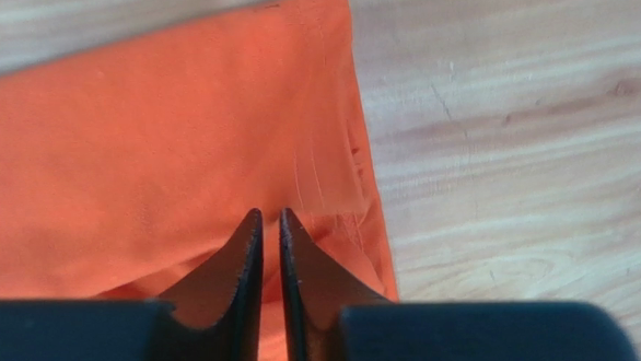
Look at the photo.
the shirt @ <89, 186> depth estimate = 7.2 in
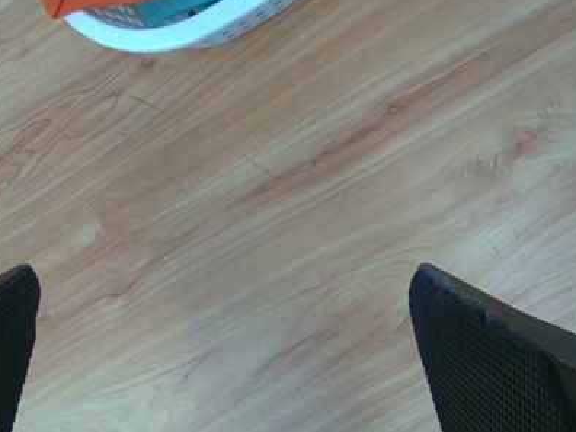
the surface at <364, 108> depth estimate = 14.5 in
